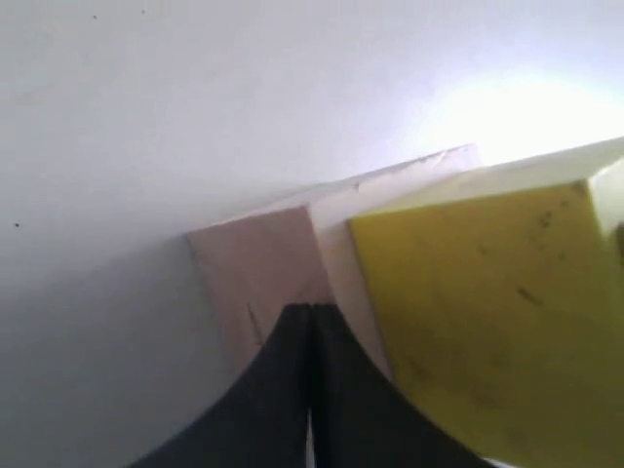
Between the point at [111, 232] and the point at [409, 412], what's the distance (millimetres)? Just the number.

129

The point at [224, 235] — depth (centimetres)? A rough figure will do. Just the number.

15

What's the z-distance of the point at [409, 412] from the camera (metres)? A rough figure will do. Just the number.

0.07

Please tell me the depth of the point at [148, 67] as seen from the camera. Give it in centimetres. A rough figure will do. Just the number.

18

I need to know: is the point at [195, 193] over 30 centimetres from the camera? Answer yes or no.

No.

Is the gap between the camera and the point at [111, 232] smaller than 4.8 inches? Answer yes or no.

No.

